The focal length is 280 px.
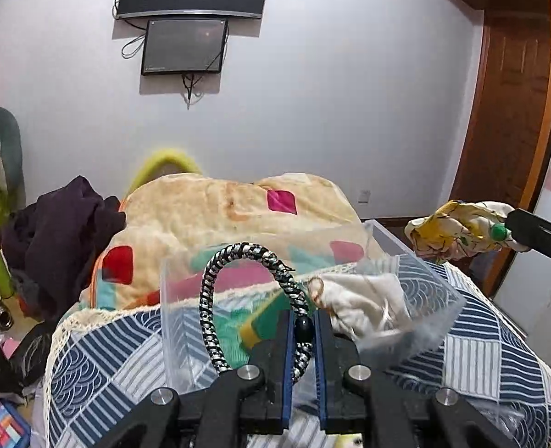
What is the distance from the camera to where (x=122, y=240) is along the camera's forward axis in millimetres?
574

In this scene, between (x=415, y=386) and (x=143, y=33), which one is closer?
(x=415, y=386)

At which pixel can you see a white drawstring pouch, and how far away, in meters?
(365, 304), 0.218 meters

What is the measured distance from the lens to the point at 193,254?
0.28m

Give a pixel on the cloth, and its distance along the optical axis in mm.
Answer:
[456,230], 133 mm

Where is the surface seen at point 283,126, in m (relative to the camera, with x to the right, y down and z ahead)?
(0.037, -0.540, 1.507)

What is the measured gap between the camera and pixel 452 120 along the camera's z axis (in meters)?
1.82

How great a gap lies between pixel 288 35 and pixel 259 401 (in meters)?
1.59

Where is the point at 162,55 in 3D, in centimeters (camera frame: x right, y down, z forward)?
(-54.7, -79.0, 107.6)

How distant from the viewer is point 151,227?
0.63 metres

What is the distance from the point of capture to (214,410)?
0.06 m

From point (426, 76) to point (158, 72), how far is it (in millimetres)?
1692

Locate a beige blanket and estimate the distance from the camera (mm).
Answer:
[236, 211], 705 mm

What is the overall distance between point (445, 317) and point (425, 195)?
219.1cm

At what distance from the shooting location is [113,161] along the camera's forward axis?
4.206 feet

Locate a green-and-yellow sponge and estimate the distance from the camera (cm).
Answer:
(259, 326), 20.0 cm

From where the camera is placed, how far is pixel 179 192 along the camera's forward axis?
2.370ft

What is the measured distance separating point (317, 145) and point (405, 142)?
27.22 inches

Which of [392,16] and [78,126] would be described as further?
[392,16]

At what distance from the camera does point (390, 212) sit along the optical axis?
6.711 ft

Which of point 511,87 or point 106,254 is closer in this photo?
point 106,254

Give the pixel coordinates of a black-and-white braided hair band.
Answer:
(207, 305)

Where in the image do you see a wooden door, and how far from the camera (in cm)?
(506, 110), 141.0 cm
